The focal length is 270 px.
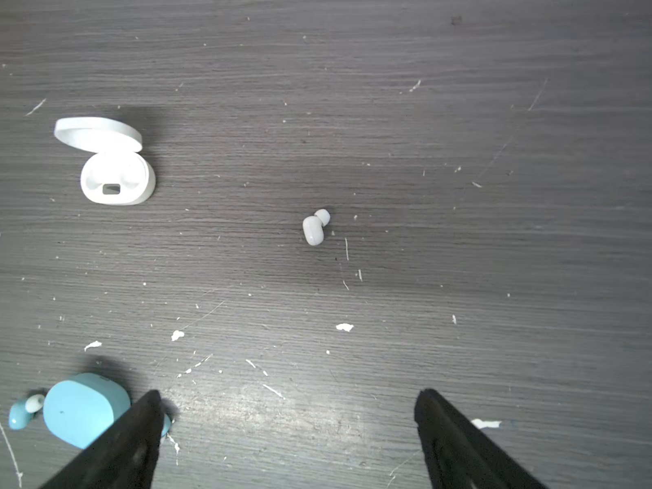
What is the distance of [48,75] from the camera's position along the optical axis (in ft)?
0.75

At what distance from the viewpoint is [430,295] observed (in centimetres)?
22.0

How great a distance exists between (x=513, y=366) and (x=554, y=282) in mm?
66

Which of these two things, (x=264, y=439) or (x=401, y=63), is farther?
(x=401, y=63)

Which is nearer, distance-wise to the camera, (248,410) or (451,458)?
(451,458)

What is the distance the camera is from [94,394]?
0.600ft

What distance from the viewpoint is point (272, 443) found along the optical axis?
207 millimetres

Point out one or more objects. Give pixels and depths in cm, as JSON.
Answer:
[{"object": "open white case", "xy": [115, 177], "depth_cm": 20.2}, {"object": "white earbud", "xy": [314, 228], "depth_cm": 21.0}]

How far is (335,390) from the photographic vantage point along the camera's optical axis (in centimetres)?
21.2

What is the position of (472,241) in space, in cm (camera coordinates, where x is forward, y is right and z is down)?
(22.5, 11.0, -0.2)

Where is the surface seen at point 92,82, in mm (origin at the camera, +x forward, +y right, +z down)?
(229, -216, -141)

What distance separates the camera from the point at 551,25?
24.3 centimetres

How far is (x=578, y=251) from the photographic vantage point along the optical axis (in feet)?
0.74

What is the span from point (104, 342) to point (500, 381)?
31.3cm

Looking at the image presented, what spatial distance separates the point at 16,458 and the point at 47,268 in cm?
15.3

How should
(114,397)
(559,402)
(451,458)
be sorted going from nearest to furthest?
(451,458) → (114,397) → (559,402)

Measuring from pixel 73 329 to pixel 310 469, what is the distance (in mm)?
224

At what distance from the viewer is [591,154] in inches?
9.20
